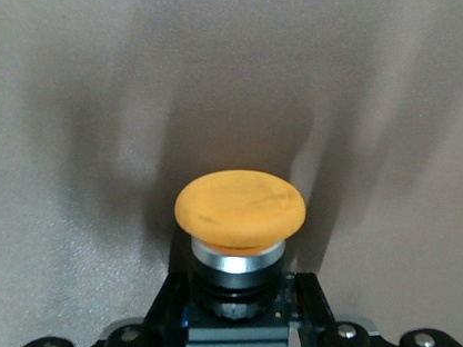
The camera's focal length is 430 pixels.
The real-world width of the yellow-orange-capped pushbutton at pixel <240, 212> is close to 2.7 cm.
The longest measurement of the yellow-orange-capped pushbutton at pixel <240, 212> is around 3.8 cm.
